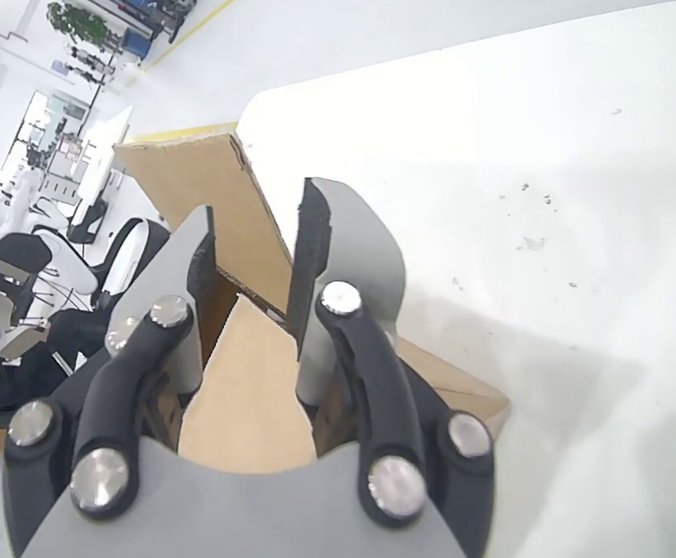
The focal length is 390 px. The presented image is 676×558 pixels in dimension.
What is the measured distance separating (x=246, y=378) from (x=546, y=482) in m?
0.192

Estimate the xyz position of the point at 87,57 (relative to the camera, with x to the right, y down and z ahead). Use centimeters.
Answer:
(-429.7, -376.0, 558.0)

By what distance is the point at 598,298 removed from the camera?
27.5cm

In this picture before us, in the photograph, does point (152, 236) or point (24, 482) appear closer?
point (24, 482)

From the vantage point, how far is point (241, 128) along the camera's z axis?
2.461ft

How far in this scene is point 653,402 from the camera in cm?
24.6

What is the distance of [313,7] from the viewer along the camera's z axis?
6.397 feet

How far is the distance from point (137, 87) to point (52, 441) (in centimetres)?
648.3

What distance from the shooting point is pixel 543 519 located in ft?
0.883

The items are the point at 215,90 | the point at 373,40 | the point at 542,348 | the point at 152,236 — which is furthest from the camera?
the point at 215,90

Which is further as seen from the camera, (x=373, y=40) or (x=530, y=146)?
(x=373, y=40)

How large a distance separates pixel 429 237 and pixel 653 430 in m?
0.197

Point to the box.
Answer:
[191, 167]

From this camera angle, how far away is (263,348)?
0.801 feet

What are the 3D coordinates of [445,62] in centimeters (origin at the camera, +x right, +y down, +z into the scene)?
(11.3, -22.5, 40.8)

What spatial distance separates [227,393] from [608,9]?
1.205 metres

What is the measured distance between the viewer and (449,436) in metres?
0.078

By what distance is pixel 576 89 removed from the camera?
0.309m
